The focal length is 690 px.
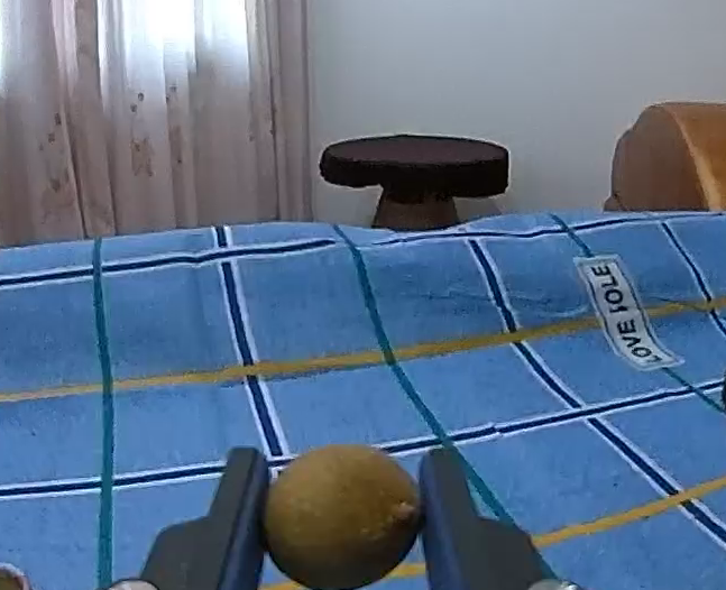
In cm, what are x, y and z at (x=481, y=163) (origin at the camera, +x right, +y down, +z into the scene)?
(36.4, -40.1, 204.7)

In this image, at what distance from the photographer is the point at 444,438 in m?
0.317

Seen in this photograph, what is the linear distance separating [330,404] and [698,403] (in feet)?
0.654

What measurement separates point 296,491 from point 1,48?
1.416m

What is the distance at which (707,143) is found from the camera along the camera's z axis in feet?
4.275

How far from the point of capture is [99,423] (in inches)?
12.75

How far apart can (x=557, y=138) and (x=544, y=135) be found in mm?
48

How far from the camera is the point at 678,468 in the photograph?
284 millimetres

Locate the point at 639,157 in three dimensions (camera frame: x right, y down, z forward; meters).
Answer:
(0.733, -0.363, 1.691)

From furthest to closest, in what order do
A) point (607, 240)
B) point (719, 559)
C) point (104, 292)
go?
point (607, 240) > point (104, 292) > point (719, 559)

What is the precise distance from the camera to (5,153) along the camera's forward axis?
126.1 centimetres

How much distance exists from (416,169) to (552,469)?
5.917 ft

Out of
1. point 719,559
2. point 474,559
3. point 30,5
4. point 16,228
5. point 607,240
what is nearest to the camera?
point 474,559

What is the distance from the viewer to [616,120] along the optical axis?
236.8cm

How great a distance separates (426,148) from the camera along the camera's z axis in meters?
2.202

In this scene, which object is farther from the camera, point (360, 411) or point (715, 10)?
point (715, 10)

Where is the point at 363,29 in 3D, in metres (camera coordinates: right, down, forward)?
(0.004, -1.014, 2.488)

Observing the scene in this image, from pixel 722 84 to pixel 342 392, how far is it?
2.440m

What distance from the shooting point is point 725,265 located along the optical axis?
454 mm

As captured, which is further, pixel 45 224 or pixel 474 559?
pixel 45 224

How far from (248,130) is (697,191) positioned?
140.8 cm

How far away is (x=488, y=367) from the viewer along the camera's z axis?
378mm

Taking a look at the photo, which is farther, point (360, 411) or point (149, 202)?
point (149, 202)
